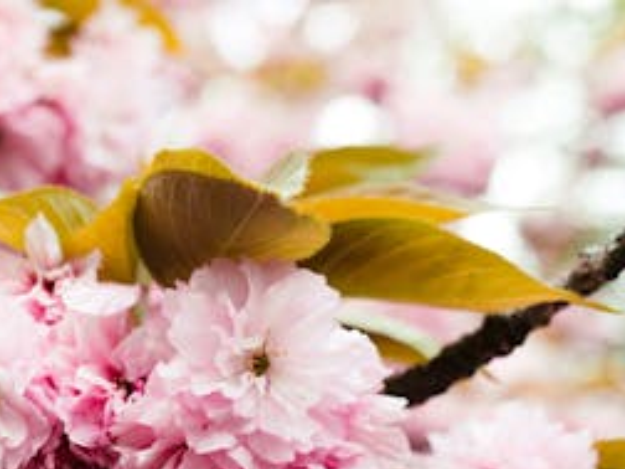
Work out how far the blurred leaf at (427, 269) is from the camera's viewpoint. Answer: Roughly 47.7 centimetres
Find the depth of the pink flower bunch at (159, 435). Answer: Roughly 43.8 centimetres
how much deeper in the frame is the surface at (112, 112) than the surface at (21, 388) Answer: Roughly 20.5 centimetres
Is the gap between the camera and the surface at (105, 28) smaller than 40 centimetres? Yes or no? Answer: No
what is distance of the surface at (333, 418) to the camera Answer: Roughly 44.2 centimetres
